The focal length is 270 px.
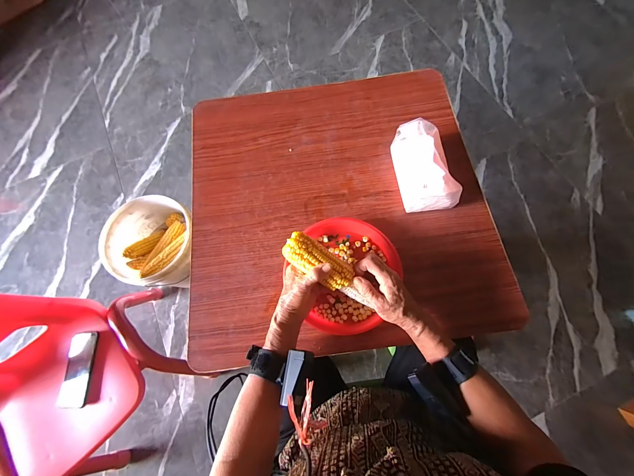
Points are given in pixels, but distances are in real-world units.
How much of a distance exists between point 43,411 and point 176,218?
540 mm

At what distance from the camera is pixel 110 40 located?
1378 mm

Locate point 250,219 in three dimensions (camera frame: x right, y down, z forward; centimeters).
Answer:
(-13.4, -3.8, 54.1)

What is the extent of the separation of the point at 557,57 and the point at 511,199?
0.98 meters

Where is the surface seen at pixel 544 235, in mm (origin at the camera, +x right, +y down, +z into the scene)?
(880, -9, 1034)

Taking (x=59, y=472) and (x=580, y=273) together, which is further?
(x=580, y=273)

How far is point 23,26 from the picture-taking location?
141.6 cm

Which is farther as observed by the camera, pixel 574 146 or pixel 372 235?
pixel 574 146

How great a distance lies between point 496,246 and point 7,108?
195.3cm

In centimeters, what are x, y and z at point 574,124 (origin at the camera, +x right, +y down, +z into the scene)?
(122.4, -54.1, 127.5)

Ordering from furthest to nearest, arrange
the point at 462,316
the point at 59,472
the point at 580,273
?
the point at 580,273 → the point at 59,472 → the point at 462,316

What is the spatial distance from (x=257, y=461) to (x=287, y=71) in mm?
1449

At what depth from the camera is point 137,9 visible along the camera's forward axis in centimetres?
145.7

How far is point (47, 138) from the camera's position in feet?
3.73

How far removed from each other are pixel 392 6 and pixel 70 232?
1.86m

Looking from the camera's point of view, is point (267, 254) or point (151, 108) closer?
point (267, 254)

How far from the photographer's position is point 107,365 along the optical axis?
606 millimetres

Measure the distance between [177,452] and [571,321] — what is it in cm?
134.9

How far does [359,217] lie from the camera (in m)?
0.54

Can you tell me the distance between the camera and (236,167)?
579 mm

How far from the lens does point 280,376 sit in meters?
0.37

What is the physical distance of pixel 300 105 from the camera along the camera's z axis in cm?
62.2

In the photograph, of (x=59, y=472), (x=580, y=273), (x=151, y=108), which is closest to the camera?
(x=59, y=472)
